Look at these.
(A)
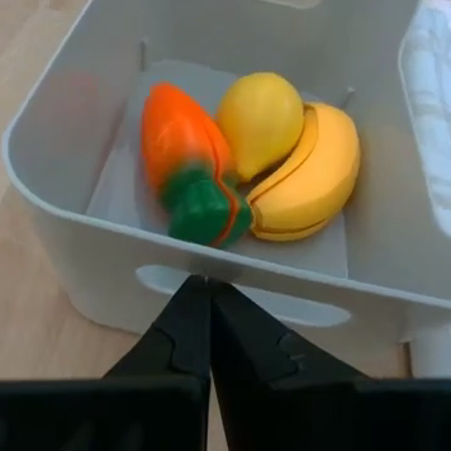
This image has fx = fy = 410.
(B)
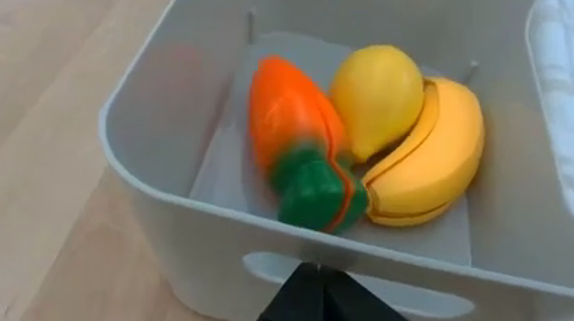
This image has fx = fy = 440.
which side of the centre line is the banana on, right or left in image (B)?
Right.

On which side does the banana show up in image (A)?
Right.

